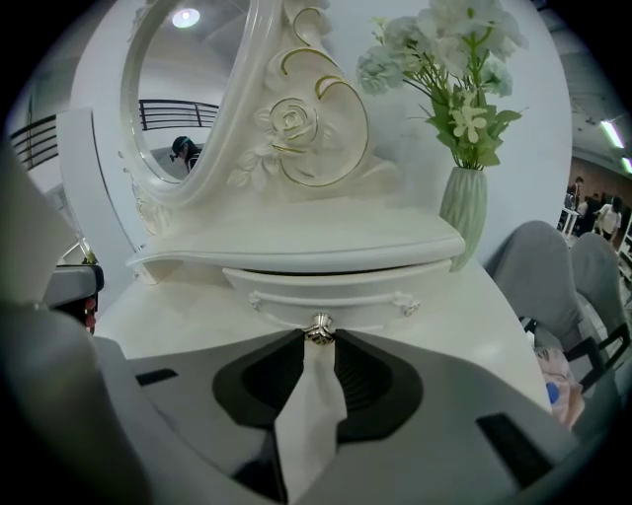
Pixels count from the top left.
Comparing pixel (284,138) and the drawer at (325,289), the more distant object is pixel (284,138).
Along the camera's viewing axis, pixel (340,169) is sixteen centimetres out.
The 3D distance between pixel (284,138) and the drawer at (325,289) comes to seventeen centimetres.
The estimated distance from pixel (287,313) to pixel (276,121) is twenty-one centimetres.
